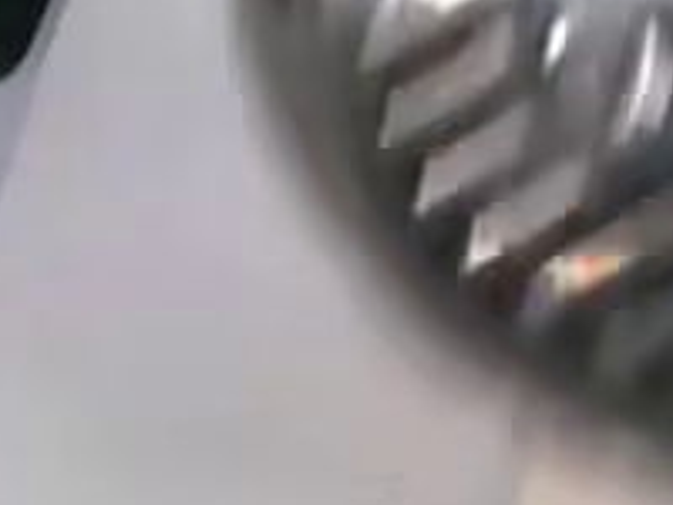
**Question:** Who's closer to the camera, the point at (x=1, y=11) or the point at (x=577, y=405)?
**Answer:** The point at (x=577, y=405) sits closer.

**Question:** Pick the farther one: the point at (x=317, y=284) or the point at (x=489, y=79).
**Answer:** The point at (x=317, y=284), by depth.

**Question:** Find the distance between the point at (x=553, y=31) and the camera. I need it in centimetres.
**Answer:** Depth: 34.3 cm.

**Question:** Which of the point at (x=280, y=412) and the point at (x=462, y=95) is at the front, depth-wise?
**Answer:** The point at (x=462, y=95), I think.

